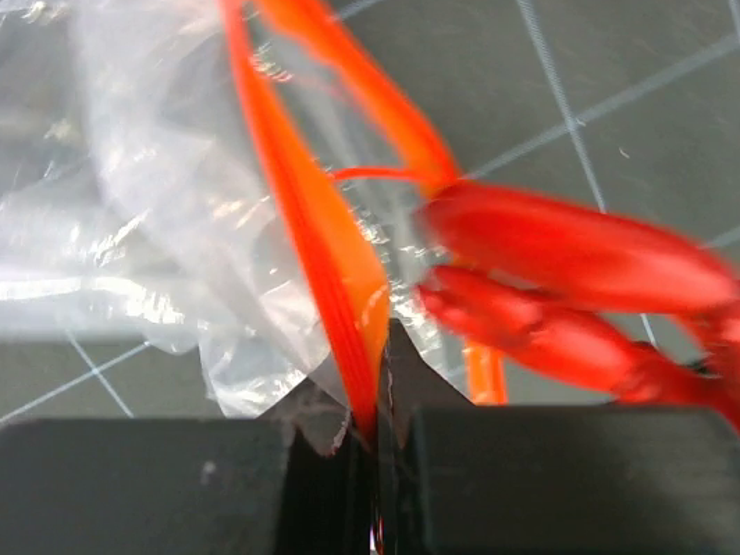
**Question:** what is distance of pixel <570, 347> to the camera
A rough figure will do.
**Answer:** 17 centimeters.

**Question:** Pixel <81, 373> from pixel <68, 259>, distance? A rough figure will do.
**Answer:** 8 centimeters.

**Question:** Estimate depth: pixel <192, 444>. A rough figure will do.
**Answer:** 4 centimeters.

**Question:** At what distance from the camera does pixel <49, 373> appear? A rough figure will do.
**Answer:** 34 centimeters.

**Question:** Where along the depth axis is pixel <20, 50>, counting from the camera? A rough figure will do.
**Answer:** 28 centimeters.

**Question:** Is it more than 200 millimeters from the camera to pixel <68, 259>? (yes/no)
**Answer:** Yes.

